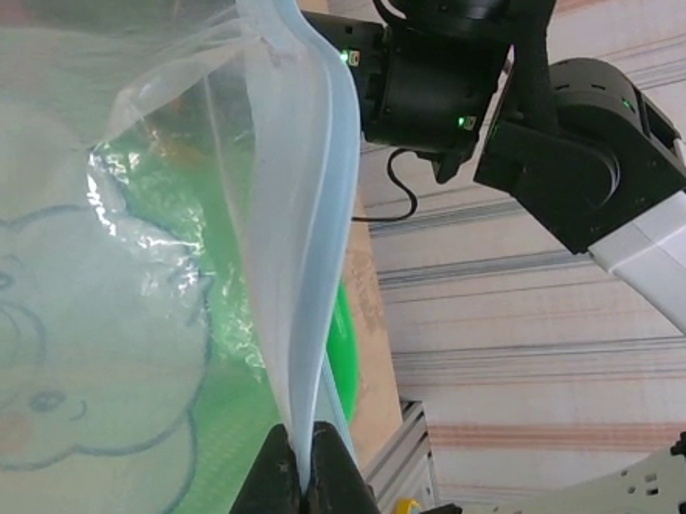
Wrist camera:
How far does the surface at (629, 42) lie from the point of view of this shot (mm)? Around 693 mm.
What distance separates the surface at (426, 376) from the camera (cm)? 85.3 cm, roughly.
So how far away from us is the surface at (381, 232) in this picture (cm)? It's 84.5 cm away.
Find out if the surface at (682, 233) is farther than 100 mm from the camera Yes
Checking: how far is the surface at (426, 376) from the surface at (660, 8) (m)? Approximately 0.523 m.
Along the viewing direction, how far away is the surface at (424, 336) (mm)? The depth is 844 mm.
